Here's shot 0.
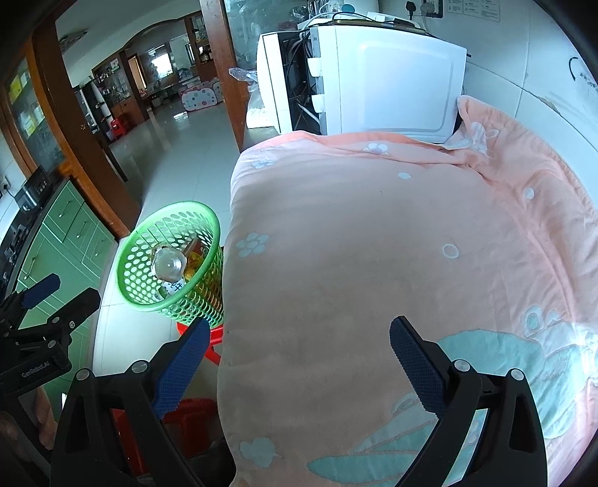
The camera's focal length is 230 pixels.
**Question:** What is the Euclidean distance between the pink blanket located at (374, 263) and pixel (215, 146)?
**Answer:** Just about 2.355 metres.

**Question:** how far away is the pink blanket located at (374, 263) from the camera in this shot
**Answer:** 0.261 metres from the camera.

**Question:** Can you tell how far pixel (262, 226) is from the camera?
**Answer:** Estimated at 0.311 metres.

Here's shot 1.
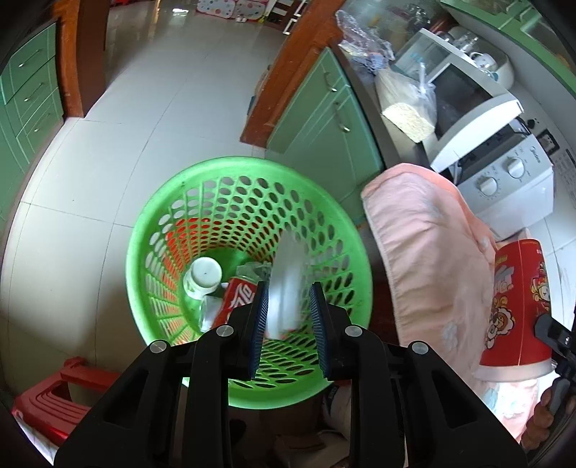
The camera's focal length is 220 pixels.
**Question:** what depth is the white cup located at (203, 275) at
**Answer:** Somewhere near 0.327 metres.

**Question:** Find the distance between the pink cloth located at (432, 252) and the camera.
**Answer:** I'd say 0.245 metres.

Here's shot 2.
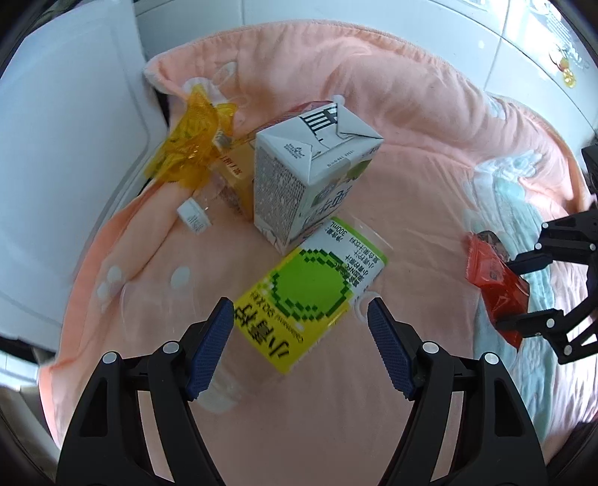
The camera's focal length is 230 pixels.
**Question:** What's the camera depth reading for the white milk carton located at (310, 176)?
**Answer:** Looks like 0.101 metres.

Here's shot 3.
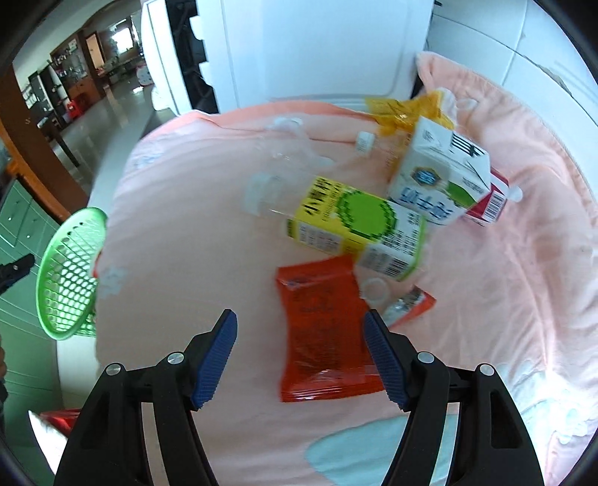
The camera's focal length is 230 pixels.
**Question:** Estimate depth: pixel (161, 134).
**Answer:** Depth: 0.291 metres.

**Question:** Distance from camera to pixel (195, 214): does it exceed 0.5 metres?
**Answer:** Nope

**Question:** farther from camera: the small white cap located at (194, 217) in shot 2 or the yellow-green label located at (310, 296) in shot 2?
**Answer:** The small white cap, by depth.

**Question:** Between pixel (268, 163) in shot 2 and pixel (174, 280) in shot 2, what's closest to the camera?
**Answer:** Pixel (268, 163) in shot 2, it seems.

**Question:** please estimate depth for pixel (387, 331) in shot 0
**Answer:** Somewhere near 0.213 metres.

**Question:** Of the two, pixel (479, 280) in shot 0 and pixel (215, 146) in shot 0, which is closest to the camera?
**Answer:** Pixel (479, 280) in shot 0 is nearer.

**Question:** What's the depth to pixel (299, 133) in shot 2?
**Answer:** Pixel (299, 133) in shot 2 sits about 0.110 metres away.

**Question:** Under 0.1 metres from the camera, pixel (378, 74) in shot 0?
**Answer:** Nope

